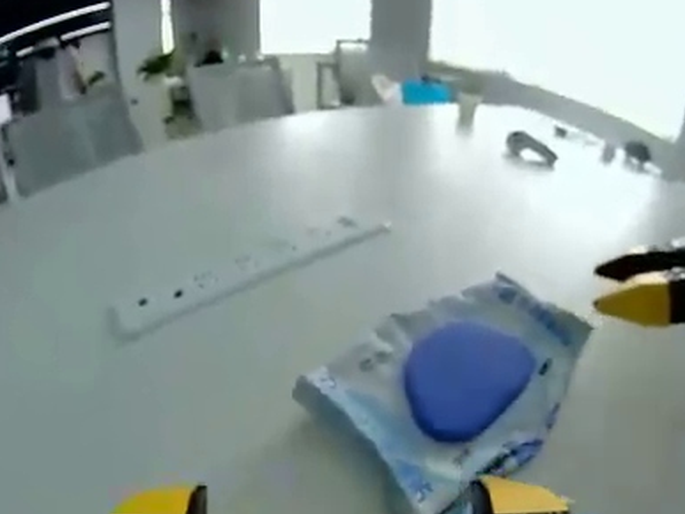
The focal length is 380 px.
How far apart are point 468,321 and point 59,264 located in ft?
1.450

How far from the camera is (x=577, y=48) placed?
5.295 ft

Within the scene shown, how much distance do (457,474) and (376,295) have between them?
0.171 meters

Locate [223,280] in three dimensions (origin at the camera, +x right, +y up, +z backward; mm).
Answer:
(-106, -19, -328)

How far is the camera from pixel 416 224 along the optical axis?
1.426 feet

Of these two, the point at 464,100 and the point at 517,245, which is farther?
the point at 464,100

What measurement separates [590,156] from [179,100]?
15.236ft

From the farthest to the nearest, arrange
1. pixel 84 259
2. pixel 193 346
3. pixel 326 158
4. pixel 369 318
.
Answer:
pixel 326 158
pixel 84 259
pixel 369 318
pixel 193 346

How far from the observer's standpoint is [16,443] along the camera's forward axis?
0.166 metres

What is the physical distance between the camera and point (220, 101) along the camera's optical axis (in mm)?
1269

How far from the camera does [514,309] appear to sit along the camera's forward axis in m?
0.286

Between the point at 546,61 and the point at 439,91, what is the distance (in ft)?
2.890

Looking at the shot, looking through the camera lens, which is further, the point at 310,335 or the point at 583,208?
the point at 583,208

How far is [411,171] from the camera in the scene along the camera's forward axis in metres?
0.595

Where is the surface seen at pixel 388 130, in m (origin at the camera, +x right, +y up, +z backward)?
(0.107, 0.297, -0.839)

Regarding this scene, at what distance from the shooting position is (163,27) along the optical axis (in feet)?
14.104

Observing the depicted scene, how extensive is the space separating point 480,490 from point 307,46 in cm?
401.0

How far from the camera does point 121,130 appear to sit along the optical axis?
3.562ft

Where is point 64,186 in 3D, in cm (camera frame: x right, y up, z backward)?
(-55.0, 17.1, -60.0)

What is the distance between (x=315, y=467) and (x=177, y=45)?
19.752ft

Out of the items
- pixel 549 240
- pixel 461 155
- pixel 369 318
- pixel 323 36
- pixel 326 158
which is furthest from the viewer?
pixel 323 36

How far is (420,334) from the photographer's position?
0.847 feet
